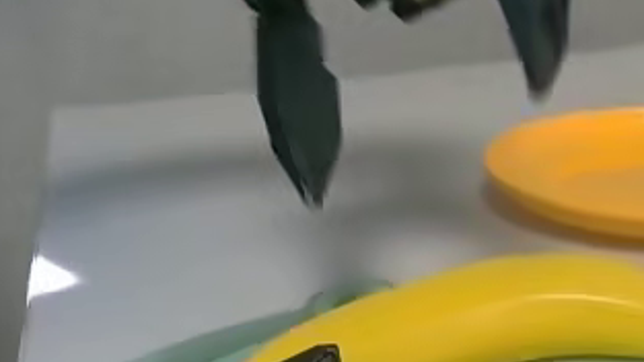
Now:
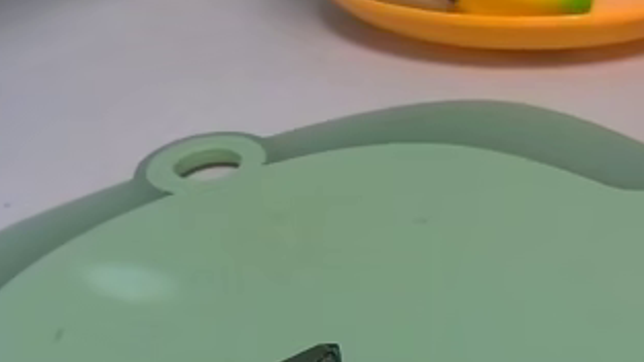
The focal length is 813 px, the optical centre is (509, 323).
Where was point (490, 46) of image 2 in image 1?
[610, 233]
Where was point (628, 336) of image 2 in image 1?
out of view
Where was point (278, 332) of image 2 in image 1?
out of view
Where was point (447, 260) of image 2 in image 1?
out of view
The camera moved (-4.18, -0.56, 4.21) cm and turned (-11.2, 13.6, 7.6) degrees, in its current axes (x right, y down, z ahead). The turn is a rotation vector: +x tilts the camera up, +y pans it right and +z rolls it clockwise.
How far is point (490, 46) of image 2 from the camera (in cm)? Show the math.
Match in image 1: (610, 233)
Lens distortion: small
Without the rotation = (610, 233) rotated by (11.2, -13.6, -7.6) degrees = (392, 66)
Parallax in x = 392 - 490 = -98 px
Pixels from centre = 392 - 509 = -117 px
Depth = (focal length * move right - pixels from centre * move ahead) / parallax = (813 * (-4.18) - (-117) * 4.21) / (-98) = (-3398.34 - (-492.57)) / (-98) = -2905.77 / (-98) = 29.7 cm
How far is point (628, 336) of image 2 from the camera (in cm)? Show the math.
Match in image 1: out of view, so can't triangulate
Estimated depth ≈ 17.6 cm
